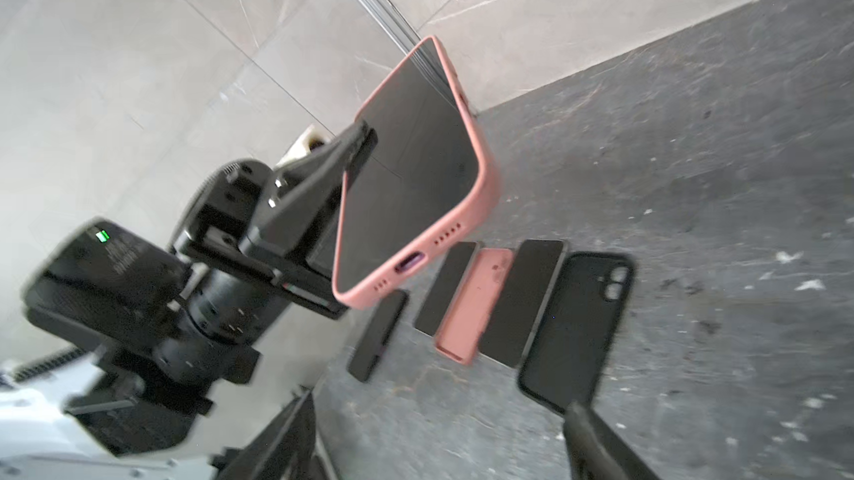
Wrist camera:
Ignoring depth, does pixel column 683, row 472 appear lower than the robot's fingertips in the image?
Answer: yes
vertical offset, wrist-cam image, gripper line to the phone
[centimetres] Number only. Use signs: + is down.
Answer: -4.6
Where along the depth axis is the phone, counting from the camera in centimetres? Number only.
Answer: 13.2
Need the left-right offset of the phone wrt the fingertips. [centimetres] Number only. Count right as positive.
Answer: -0.9
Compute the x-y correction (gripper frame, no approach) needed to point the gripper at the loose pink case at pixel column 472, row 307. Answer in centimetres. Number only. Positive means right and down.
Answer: [+4.9, +20.6]
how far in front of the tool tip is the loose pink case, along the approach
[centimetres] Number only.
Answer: 28.8
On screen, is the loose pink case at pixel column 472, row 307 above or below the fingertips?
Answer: above
